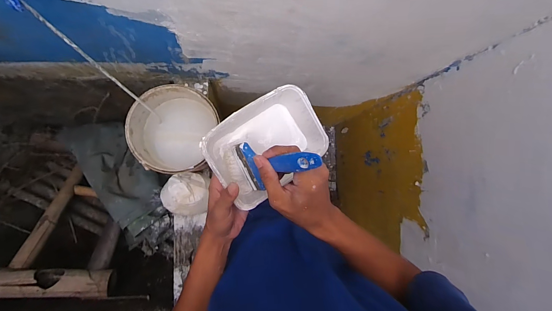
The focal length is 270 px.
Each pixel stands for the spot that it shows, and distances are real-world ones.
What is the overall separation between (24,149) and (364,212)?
4.831ft

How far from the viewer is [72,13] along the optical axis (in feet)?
1.398

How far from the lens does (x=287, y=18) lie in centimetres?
45.7

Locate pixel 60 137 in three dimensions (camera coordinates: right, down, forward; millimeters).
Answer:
(-999, -83, 1229)

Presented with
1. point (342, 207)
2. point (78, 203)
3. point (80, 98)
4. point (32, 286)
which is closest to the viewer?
point (32, 286)

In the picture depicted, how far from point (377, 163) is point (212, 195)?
833 mm

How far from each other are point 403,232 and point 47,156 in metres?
1.509

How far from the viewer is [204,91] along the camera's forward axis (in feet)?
2.389

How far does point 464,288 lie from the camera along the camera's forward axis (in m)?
0.660

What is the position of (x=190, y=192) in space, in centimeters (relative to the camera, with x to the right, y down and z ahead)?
(-21.5, 9.2, 66.6)

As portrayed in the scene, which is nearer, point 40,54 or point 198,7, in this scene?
point 198,7

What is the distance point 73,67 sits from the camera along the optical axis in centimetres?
63.7

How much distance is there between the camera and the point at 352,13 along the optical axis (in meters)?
0.459

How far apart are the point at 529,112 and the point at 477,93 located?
128 mm

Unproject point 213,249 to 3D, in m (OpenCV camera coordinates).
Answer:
(-0.096, 0.144, 0.406)

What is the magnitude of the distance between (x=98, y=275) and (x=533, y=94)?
1145 mm

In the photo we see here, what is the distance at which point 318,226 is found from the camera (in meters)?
0.344

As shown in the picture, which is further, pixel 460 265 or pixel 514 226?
pixel 460 265

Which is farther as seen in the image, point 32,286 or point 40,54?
point 32,286

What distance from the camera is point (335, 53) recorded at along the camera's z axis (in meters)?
0.627

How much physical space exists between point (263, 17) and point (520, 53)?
502 mm

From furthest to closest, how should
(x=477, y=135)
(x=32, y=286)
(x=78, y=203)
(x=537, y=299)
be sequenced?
(x=78, y=203), (x=32, y=286), (x=477, y=135), (x=537, y=299)

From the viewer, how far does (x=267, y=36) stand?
1.711 ft
